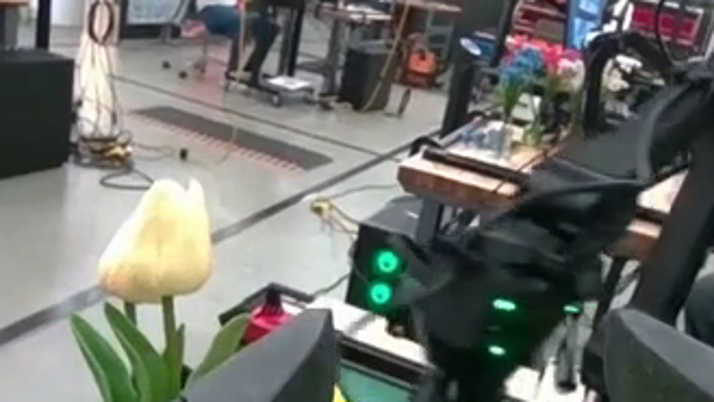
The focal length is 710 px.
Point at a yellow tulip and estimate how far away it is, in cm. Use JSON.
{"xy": [157, 259], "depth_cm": 27.6}
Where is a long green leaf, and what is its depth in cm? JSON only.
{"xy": [103, 361], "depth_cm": 30.8}
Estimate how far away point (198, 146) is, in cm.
449.3
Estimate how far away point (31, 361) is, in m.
2.135
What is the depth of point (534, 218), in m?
0.492
